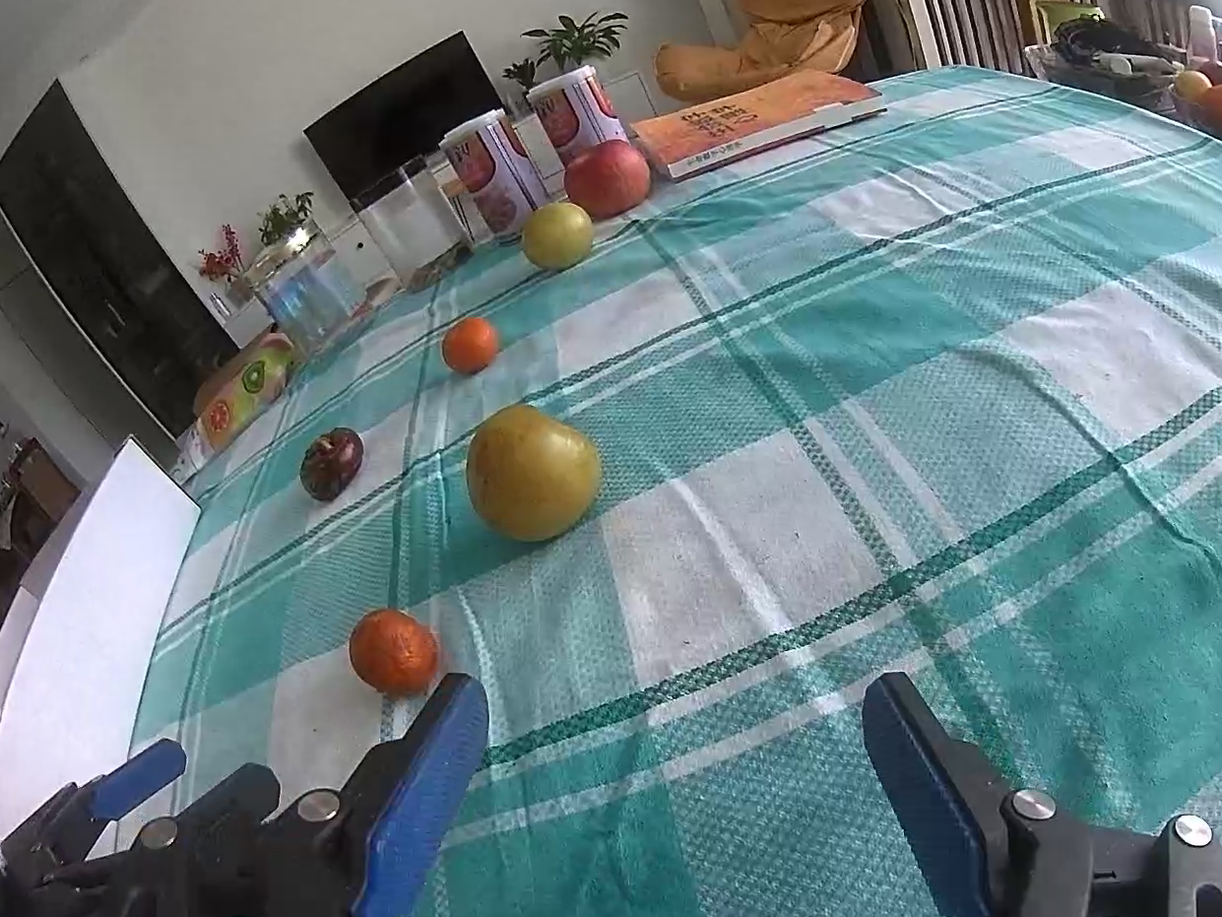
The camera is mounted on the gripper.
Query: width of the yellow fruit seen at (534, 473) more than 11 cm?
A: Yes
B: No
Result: B: No
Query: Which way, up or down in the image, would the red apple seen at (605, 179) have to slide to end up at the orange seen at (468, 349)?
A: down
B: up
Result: A: down
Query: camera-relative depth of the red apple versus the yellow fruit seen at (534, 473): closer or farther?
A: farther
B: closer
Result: A: farther
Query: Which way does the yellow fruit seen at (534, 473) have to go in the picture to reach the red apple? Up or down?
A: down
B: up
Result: B: up
